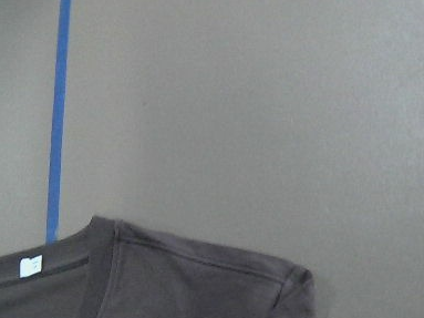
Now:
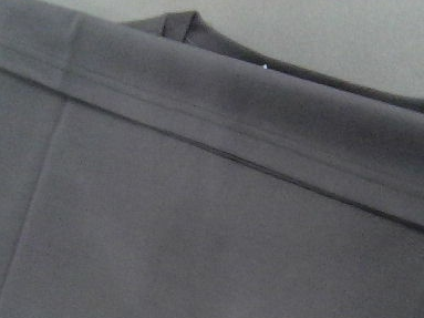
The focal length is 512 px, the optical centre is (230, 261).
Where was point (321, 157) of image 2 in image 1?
out of view
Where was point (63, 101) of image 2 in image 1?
out of view
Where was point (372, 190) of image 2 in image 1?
out of view
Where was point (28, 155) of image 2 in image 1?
out of view
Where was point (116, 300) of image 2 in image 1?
out of view
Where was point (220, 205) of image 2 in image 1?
out of view
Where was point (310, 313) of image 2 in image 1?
out of view
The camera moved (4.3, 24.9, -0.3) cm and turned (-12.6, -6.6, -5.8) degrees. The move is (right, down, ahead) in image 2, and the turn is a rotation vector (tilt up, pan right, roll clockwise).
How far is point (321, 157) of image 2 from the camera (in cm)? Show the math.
Same point in image 1: out of view, so can't triangulate
Depth by eye ≈ 30.1 cm
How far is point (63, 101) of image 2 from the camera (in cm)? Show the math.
Same point in image 1: out of view, so can't triangulate
Depth by eye ≈ 36.2 cm
